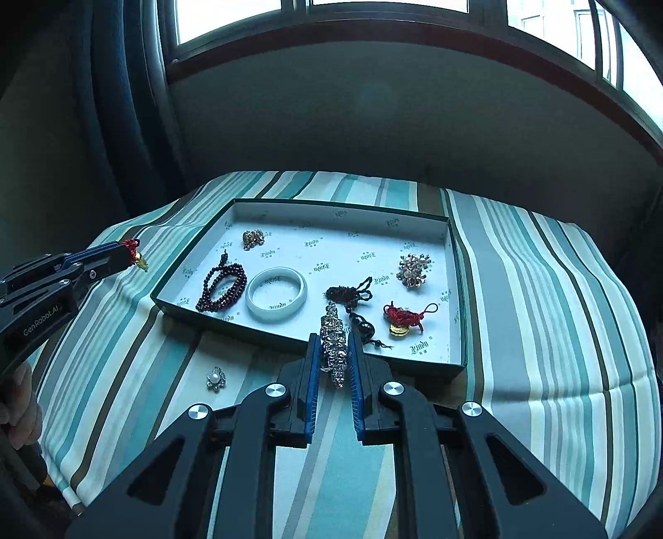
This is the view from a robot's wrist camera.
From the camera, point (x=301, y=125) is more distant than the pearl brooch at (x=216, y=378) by 46 cm.
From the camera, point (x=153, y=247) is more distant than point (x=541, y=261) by 5 cm.
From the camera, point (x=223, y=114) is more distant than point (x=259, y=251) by 33 cm.
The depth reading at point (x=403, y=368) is 19 cm.
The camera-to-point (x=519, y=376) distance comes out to 19 cm.
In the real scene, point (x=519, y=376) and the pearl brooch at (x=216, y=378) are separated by 29 cm, point to point.
